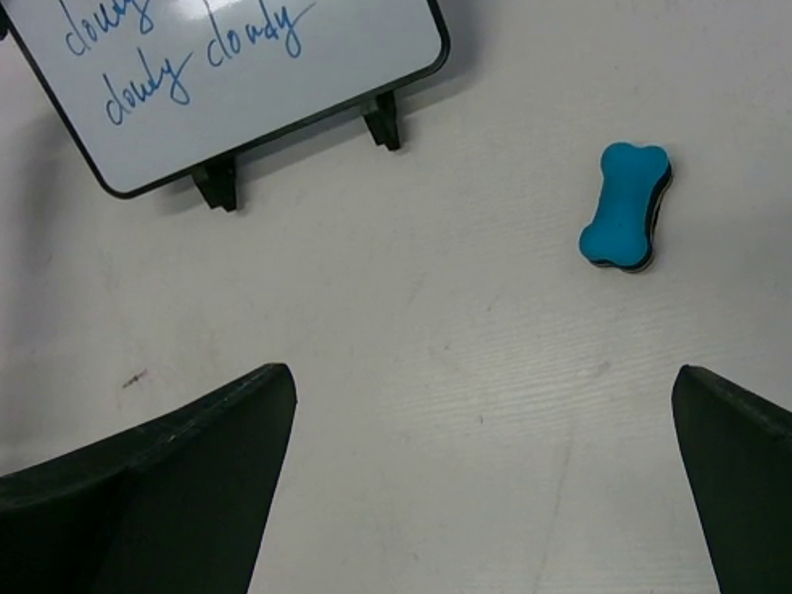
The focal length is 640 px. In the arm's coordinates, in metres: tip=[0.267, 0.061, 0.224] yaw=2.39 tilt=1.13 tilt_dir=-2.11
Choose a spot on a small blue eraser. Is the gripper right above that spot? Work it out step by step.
Small blue eraser: pixel (617, 239)
Going straight down, the gripper lands at: (639, 404)
Offset right in the picture ≈ -0.004 m
Offset up in the picture ≈ 0.089 m
Picture right, in the arm's axes = (cos(yaw), sin(yaw)) = (cos(2.39), sin(2.39)) = (-0.731, 0.683)
Picture up, in the arm's axes = (-sin(yaw), cos(yaw)) = (-0.683, -0.731)
Move = offset right · picture right + offset up · picture up = -0.004 · (-0.731, 0.683) + 0.089 · (-0.683, -0.731) = (-0.058, -0.068) m
New position = tip + move = (0.267, 0.061) + (-0.058, -0.068) = (0.209, -0.007) m
Distance to move = √((-0.058)² + (-0.068)²) = 0.089 m
Lined up (within 0.02 m)? 0.089 ≥ 0.02, so no
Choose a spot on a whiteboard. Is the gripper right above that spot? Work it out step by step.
Whiteboard: pixel (187, 33)
Going straight down, the gripper lands at: (639, 404)
Offset right in the picture ≈ -0.280 m
Offset up in the picture ≈ 0.254 m
Picture right, in the arm's axes = (cos(yaw), sin(yaw)) = (cos(2.39), sin(2.39)) = (-0.731, 0.683)
Picture up, in the arm's axes = (-sin(yaw), cos(yaw)) = (-0.683, -0.731)
Move = offset right · picture right + offset up · picture up = -0.280 · (-0.731, 0.683) + 0.254 · (-0.683, -0.731) = (0.031, -0.377) m
New position = tip + move = (0.267, 0.061) + (0.031, -0.377) = (0.298, -0.316) m
Distance to move = √(0.031² + (-0.377)²) = 0.378 m
Lined up (within 0.02 m)? 0.378 ≥ 0.02, so no
